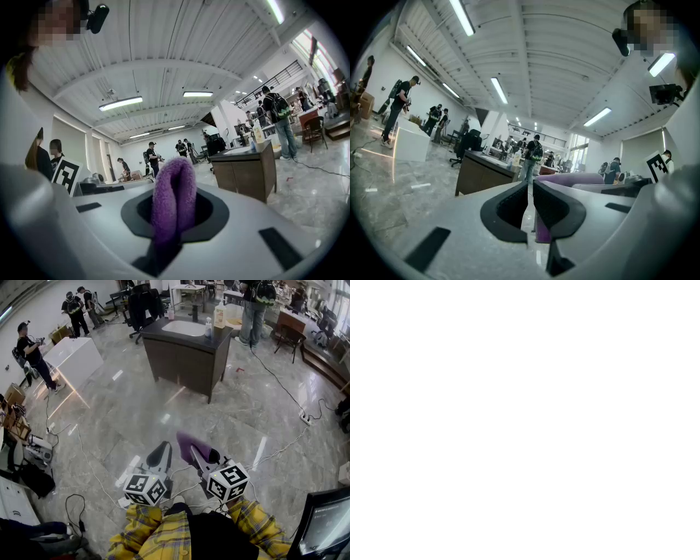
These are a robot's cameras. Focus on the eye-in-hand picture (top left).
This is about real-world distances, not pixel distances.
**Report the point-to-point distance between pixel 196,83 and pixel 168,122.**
About 2.82 metres.

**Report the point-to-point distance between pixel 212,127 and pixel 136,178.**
About 5.74 metres.

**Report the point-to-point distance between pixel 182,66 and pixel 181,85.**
About 0.85 metres.

